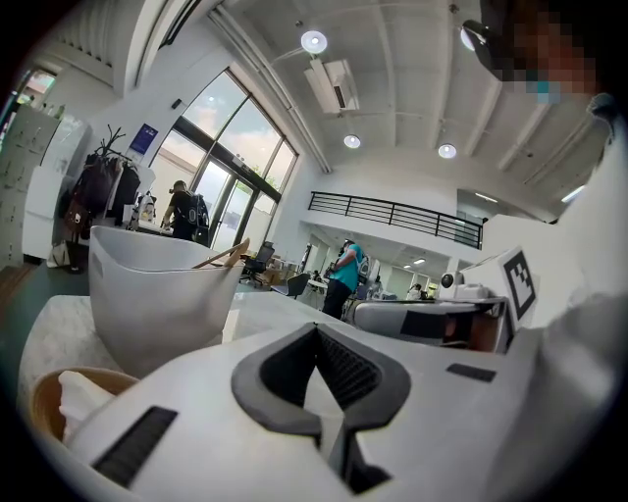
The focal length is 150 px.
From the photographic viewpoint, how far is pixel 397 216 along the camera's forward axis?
4.434 m

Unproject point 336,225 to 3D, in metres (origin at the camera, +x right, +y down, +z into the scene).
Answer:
(0.846, -0.865, 5.179)

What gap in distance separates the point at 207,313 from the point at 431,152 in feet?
23.430

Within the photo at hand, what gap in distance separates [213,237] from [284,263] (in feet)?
7.451

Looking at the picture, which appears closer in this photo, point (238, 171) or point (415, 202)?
point (238, 171)

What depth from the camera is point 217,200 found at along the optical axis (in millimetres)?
3067

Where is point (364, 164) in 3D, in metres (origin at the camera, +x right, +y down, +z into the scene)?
(2.057, -3.395, 5.188)

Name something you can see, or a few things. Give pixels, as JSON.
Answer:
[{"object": "container", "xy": [148, 304]}]

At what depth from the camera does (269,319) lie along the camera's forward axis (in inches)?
24.71

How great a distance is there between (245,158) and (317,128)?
123.73 inches

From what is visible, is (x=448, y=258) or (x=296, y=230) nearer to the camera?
(x=448, y=258)

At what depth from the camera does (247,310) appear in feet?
2.068

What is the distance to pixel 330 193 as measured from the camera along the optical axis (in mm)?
5590

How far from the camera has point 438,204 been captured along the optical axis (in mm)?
3938

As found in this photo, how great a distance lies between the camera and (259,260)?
3.619 metres

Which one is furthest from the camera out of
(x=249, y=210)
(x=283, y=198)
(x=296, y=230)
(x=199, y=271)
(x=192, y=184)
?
(x=296, y=230)

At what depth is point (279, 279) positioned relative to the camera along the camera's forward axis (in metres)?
4.408

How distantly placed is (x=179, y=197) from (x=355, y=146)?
496.0cm
